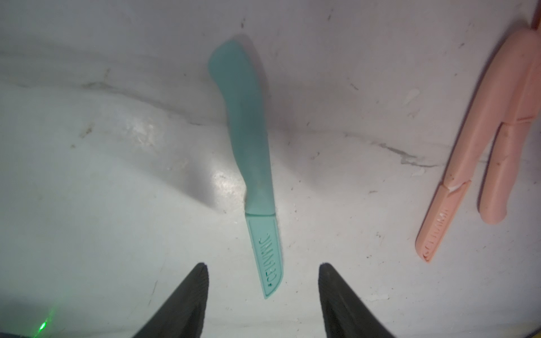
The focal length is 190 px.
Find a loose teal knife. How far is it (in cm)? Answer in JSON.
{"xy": [254, 163], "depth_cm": 10.9}
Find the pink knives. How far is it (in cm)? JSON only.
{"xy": [479, 140], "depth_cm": 12.1}
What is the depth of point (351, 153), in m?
0.12
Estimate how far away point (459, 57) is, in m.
0.10
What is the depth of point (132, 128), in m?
0.09
